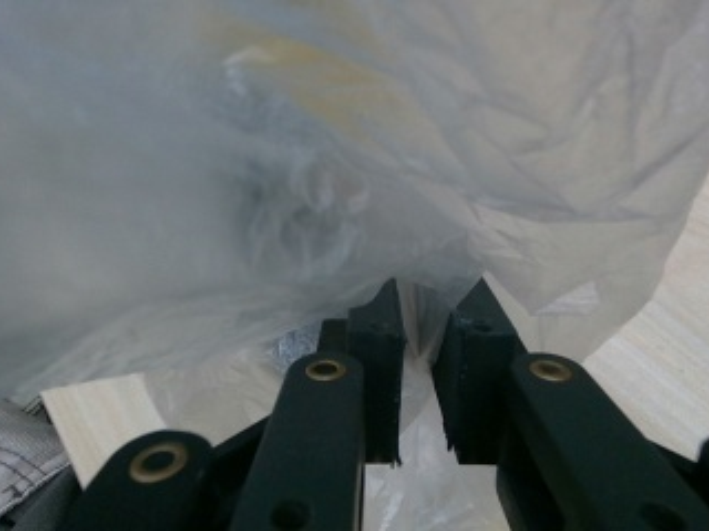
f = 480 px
The camera is separated from the spot at 120,441 by 22.0 centimeters.
As far as I can tell, the spot at 557,71 is 23.1 centimeters from the camera.
The camera is separated from the spot at 484,102 by 22.3 centimeters.
In this image, the depth of the spot at 612,310 is roughly 19.2 centimeters.
Between the spot at 685,317 and the spot at 158,459, the lens is nearest to the spot at 158,459.
Looking through the camera, the spot at 63,474 is about 23.4 centimeters away.
